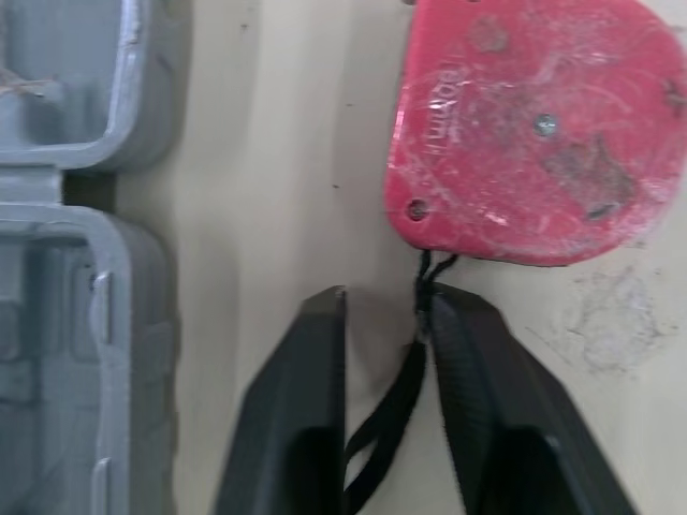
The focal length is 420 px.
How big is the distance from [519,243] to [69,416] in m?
0.118

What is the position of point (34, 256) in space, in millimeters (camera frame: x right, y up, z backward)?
(-80, 0, -107)

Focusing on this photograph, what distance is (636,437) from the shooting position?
3.73 inches

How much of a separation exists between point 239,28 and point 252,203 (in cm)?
4.7

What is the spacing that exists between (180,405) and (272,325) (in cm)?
3.3

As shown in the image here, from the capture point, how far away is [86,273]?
11.0 cm

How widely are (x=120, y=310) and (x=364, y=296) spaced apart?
55mm

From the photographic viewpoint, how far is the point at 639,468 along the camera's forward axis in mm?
95

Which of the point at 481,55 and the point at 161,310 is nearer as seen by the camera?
the point at 481,55

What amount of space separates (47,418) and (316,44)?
0.119 metres

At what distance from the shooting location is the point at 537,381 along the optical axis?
0.066m

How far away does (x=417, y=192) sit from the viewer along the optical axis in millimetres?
86

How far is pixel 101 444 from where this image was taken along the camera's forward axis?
9.3 cm

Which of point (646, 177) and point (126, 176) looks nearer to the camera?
point (646, 177)

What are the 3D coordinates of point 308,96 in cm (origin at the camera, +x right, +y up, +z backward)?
(-1.0, 4.1, -10.7)

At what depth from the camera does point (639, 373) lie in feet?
0.311

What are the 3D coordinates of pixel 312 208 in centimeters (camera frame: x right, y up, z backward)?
(-0.9, 1.2, -10.7)

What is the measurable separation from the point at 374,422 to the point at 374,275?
35mm

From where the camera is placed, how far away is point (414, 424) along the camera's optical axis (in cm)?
10.0

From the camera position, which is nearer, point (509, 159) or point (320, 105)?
point (509, 159)

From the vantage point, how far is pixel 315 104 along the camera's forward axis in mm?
107
